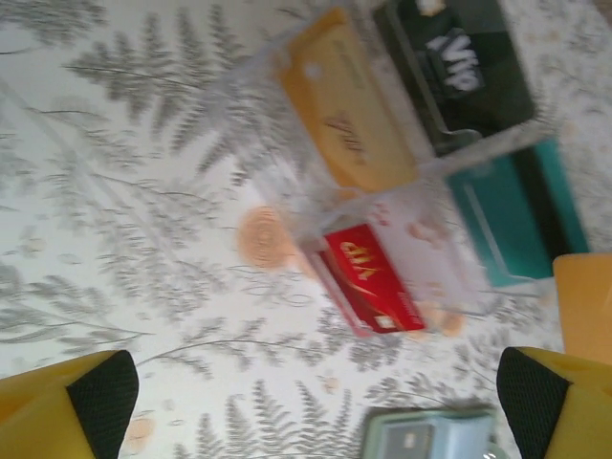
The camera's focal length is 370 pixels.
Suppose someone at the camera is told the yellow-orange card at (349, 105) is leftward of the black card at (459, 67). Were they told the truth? yes
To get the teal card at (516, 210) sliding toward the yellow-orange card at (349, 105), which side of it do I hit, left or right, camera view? right
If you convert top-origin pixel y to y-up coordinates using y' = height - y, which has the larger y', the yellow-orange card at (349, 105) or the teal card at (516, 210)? the yellow-orange card
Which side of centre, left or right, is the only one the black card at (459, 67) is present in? right
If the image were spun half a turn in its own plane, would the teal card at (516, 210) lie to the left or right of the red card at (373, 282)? left
